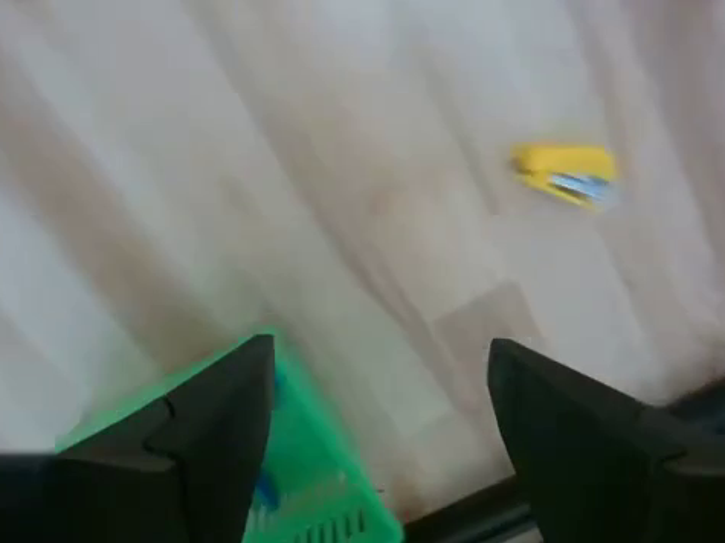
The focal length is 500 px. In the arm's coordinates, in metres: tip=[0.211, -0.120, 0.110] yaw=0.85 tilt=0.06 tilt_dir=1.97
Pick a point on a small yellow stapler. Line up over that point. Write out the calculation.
Small yellow stapler: at (568, 170)
Where the gripper would land: (353, 233)
Error right in the picture ≈ 0.087 m
Error up in the picture ≈ 0.030 m
Picture right, in the arm's axes = (cos(yaw), sin(yaw)) = (cos(0.85), sin(0.85)) = (0.660, 0.751)
Picture up, in the arm's axes = (-sin(yaw), cos(yaw)) = (-0.751, 0.660)
Move = error right * picture right + error up * picture up = 0.087 * (0.660, 0.751) + 0.030 * (-0.751, 0.660) = (0.035, 0.085) m
Goal = tip + move = (0.211, -0.120) + (0.035, 0.085) = (0.246, -0.035) m
Length of the move = sqrt(0.035^2 + 0.085^2) = 0.092 m
Lined up already (within 0.02 m)? 0.092 >= 0.02, so no
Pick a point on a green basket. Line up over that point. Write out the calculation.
Green basket: at (330, 511)
Where the gripper would land: (353, 233)
Error right in the picture ≈ -0.011 m
Error up in the picture ≈ -0.131 m
Picture right, in the arm's axes = (cos(yaw), sin(yaw)) = (cos(0.85), sin(0.85)) = (0.660, 0.751)
Picture up, in the arm's axes = (-sin(yaw), cos(yaw)) = (-0.751, 0.660)
Move = error right * picture right + error up * picture up = -0.011 * (0.660, 0.751) + (-0.131) * (-0.751, 0.660) = (0.091, -0.095) m
Goal = tip + move = (0.211, -0.120) + (0.091, -0.095) = (0.302, -0.215) m
Length of the move = sqrt(0.091^2 + (-0.095)^2) = 0.132 m
Lined up already (within 0.02 m)? 0.132 >= 0.02, so no
